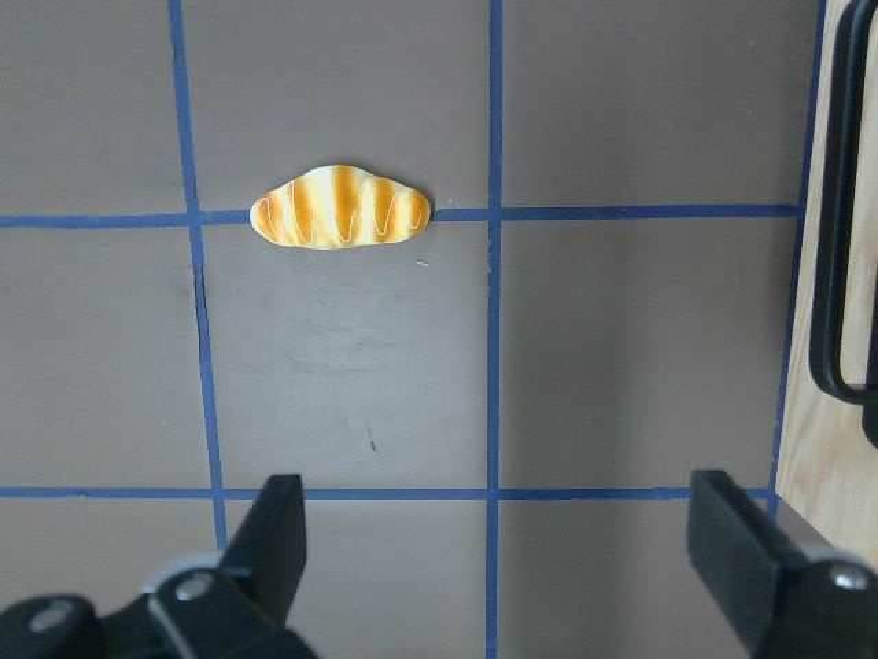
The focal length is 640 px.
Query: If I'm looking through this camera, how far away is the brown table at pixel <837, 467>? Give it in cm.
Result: 43.9 centimeters from the camera.
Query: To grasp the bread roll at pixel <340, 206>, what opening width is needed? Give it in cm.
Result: I'd put it at 6.2 centimeters.
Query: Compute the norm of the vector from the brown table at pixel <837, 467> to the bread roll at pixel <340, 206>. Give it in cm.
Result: I'd say 39.4 centimeters.
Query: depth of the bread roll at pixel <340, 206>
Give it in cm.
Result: It's about 47.3 centimeters away.
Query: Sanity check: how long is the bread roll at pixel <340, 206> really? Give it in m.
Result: My estimate is 0.135 meters.
